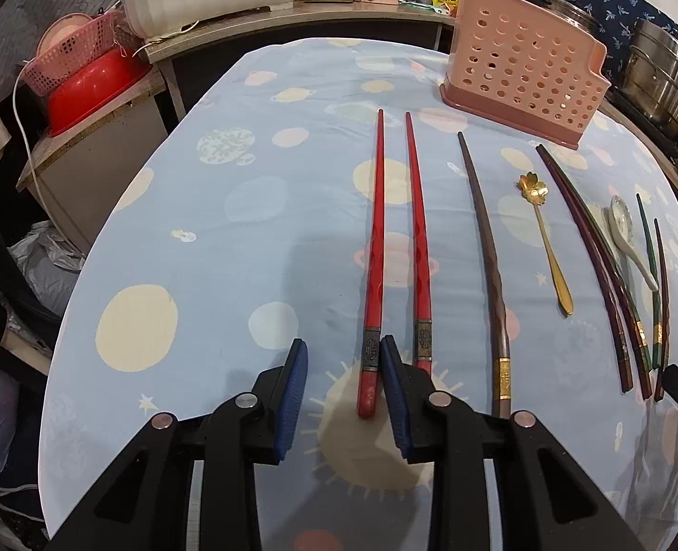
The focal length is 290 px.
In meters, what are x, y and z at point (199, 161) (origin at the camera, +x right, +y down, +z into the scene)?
(-0.112, -0.091, 0.199)

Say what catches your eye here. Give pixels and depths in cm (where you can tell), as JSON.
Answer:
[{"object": "red basin", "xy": [92, 92]}, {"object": "gold spoon", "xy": [545, 247], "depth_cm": 15.9}, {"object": "brown chopstick", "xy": [487, 257], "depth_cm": 15.2}, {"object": "blue spotted tablecloth", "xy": [257, 228], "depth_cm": 16.3}]

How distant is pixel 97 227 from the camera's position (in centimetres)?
46.8

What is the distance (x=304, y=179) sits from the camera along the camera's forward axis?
0.604 ft

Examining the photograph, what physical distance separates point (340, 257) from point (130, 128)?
0.526m

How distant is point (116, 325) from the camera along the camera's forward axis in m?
0.125

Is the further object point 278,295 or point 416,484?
point 278,295

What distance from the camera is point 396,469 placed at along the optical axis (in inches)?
3.85

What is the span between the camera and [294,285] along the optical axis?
14.4 cm

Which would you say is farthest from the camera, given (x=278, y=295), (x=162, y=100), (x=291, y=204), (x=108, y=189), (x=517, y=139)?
(x=108, y=189)

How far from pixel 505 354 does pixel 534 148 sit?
23.1 centimetres

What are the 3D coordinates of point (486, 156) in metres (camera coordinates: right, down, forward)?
(0.124, -0.100, 0.207)

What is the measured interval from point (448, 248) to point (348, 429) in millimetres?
110

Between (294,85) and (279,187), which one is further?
(294,85)

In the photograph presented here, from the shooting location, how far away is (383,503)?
89 millimetres

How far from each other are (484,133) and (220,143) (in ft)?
0.789

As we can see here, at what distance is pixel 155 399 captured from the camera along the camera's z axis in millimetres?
108

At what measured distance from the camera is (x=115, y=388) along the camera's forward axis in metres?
0.107
